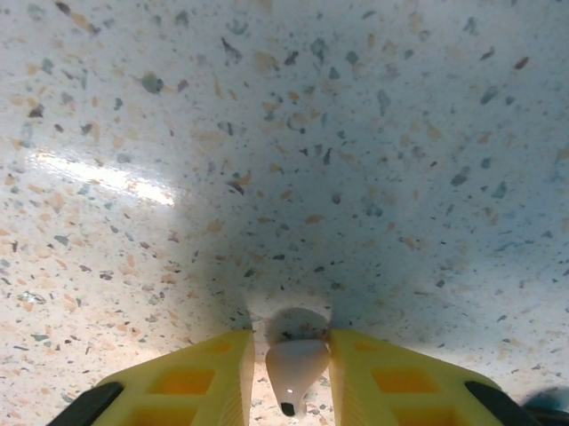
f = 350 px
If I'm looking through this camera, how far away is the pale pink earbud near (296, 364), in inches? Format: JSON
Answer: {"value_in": 3.3}
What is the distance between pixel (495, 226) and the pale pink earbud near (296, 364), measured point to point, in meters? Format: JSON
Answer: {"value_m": 0.056}
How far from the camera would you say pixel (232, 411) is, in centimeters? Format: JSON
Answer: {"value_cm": 6.3}
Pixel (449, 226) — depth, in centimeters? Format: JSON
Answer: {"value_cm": 7.7}
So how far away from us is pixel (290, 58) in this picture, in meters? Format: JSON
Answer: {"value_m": 0.060}
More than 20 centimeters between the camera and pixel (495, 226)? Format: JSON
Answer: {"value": false}
